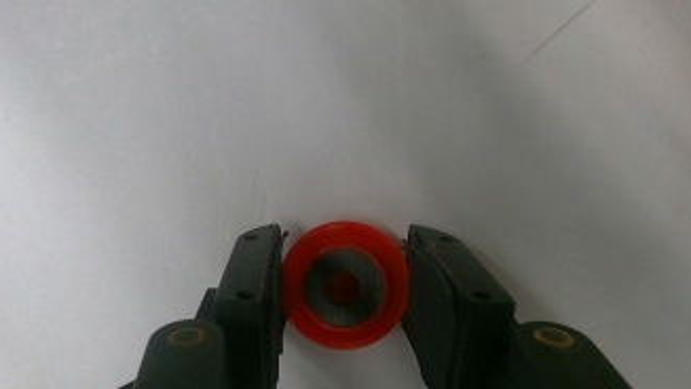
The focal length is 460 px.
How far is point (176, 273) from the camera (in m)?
0.113
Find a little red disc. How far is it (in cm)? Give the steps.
Location: (343, 263)
Edge pixels: (345, 223), (345, 347)
Size in the image = 347 - 223 = 124 px
Real size ≈ 2.5 cm
Depth = focal length * real size / size in the image = 460 * 2.5 / 124 = 9.3 cm
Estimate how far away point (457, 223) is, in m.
0.109
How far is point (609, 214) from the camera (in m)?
0.107
